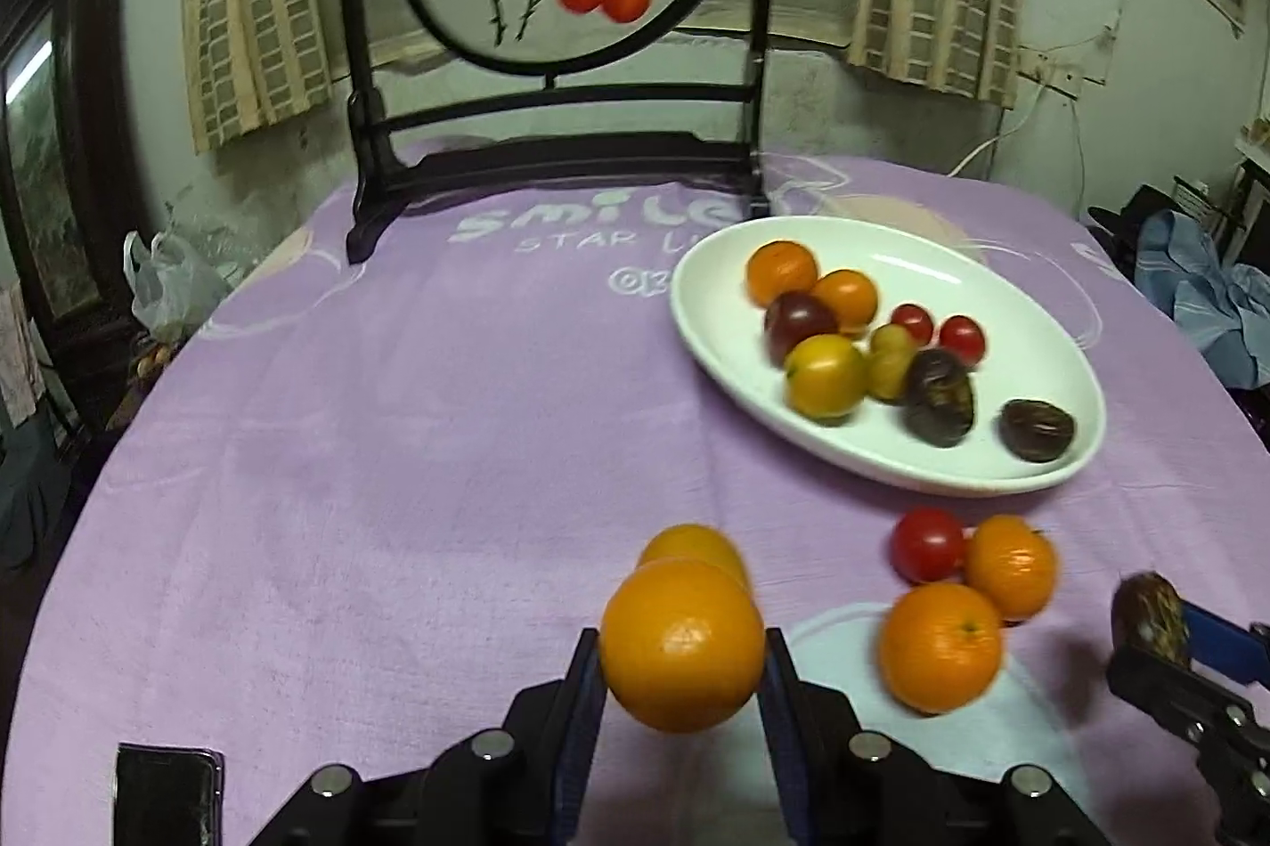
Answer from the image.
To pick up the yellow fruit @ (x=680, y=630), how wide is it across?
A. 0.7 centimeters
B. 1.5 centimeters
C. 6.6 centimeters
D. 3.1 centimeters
D
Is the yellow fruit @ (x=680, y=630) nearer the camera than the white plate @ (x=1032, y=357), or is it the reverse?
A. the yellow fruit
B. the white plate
A
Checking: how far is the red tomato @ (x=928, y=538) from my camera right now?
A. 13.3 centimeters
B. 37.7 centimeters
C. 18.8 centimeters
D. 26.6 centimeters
C
